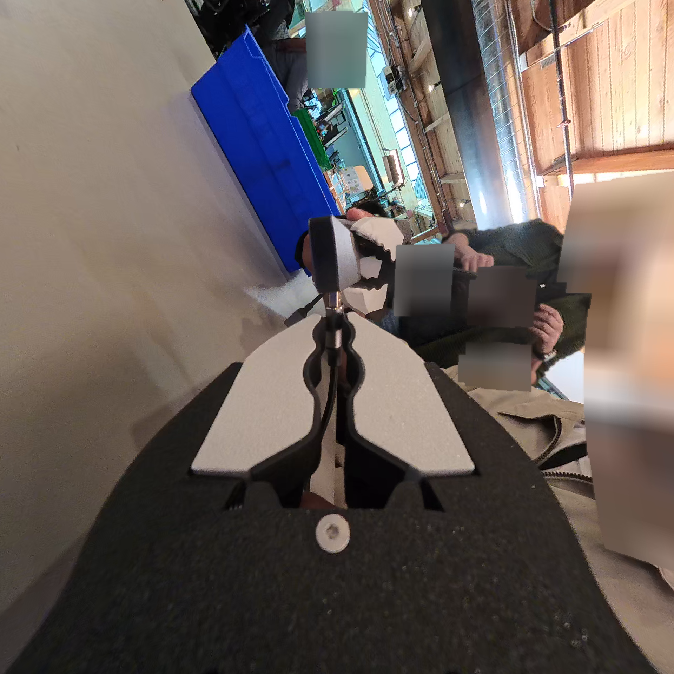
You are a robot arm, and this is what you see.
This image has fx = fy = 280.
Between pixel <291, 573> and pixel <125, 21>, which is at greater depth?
pixel <125, 21>
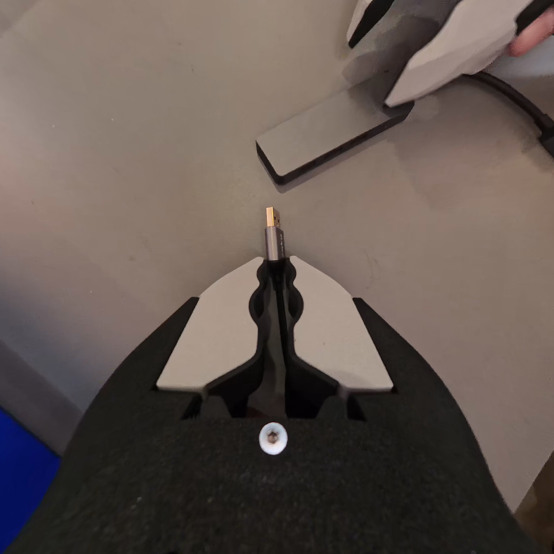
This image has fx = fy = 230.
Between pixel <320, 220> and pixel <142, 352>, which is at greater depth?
pixel <320, 220>
